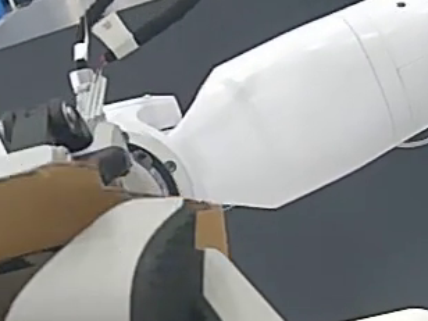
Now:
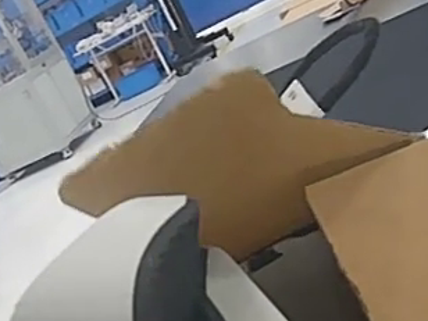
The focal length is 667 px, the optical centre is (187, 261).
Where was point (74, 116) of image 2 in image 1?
out of view
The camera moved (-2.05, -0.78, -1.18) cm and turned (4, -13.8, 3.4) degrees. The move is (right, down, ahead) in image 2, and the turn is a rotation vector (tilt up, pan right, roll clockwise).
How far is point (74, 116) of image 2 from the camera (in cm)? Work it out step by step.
Same point in image 1: out of view, so can't triangulate
Depth ≈ 591.8 cm
